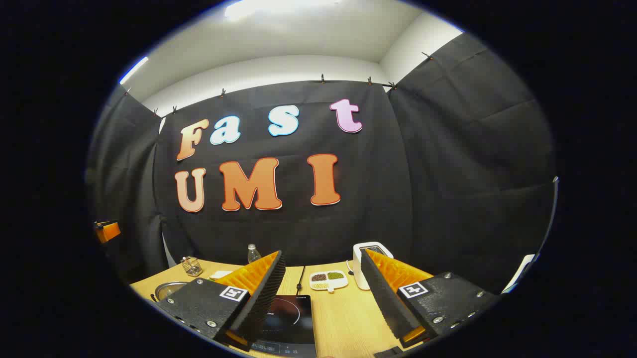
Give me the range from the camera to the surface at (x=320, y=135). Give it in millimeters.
869
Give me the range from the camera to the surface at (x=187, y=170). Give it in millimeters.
787
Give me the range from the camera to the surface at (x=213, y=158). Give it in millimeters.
810
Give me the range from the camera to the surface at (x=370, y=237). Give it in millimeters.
852
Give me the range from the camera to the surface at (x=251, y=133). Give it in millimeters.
846
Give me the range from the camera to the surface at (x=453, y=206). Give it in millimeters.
586
